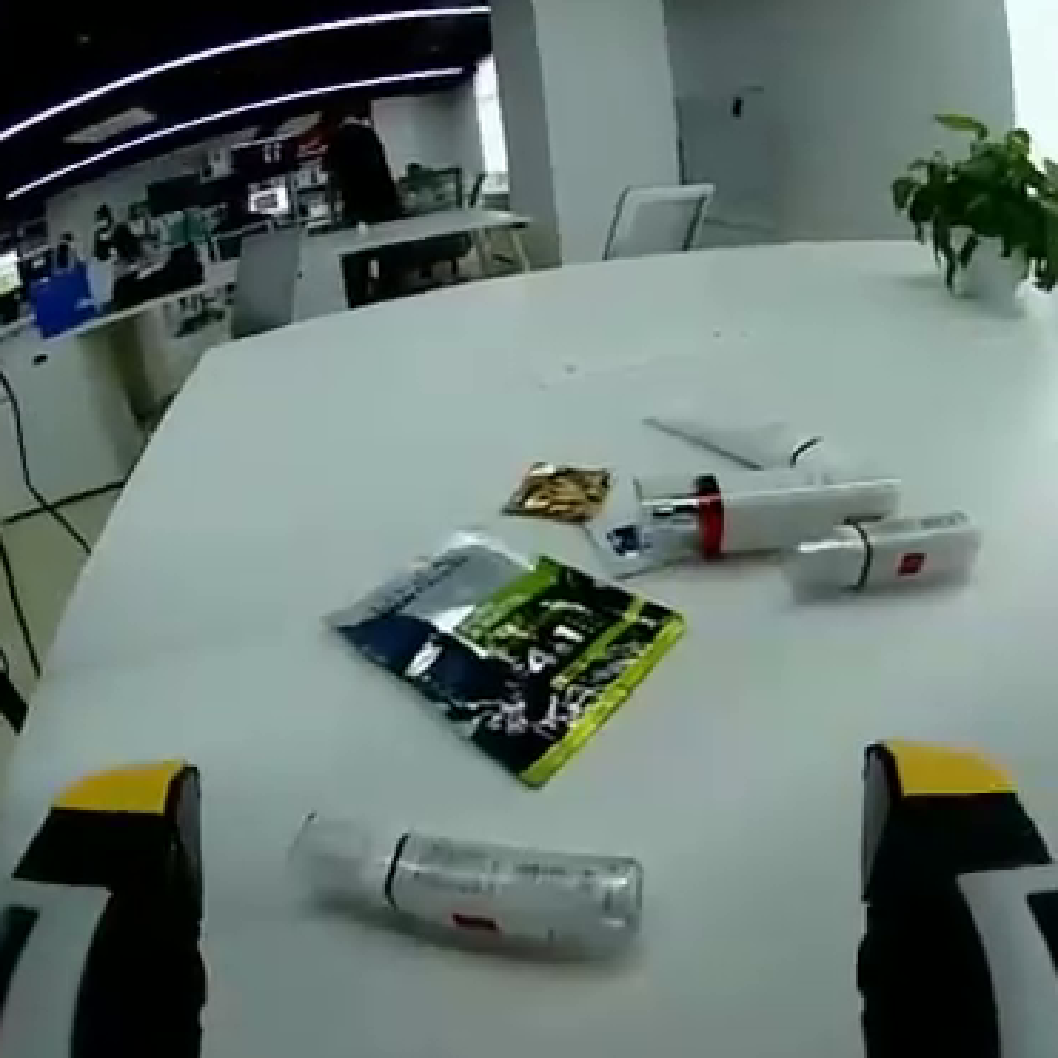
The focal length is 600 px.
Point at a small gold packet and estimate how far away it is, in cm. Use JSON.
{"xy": [557, 491], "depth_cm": 42.2}
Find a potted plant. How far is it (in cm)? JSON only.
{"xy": [993, 212], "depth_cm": 69.3}
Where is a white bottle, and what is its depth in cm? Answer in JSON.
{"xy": [520, 896], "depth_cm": 15.9}
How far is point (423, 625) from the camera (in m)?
0.31
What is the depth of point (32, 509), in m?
2.07
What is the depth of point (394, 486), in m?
0.46
